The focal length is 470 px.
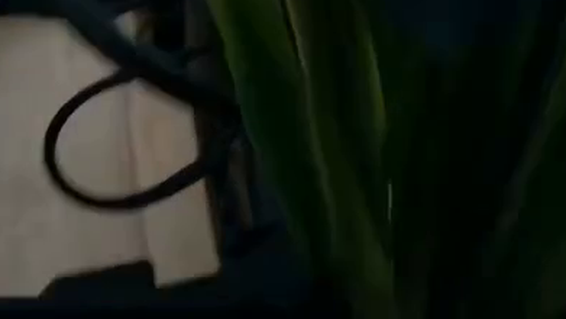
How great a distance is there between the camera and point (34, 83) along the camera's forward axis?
38.4 cm

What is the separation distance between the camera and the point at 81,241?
0.943 feet

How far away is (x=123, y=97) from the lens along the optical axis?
14.73 inches

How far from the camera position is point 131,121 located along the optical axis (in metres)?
0.356

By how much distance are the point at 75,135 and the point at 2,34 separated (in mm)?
160

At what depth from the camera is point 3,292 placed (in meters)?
0.267

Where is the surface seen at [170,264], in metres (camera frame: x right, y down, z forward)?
(-0.062, 0.058, 0.277)

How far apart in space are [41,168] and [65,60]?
122 mm

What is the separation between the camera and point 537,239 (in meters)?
0.056

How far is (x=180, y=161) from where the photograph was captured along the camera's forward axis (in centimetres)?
32.9

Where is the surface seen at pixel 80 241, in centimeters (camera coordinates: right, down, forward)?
(-11.5, 4.6, 28.7)

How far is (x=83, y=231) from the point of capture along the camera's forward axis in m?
0.292

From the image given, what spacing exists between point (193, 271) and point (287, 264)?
0.708ft

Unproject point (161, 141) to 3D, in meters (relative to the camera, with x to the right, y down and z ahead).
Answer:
(-0.084, -0.013, 0.343)

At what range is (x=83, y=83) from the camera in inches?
15.21
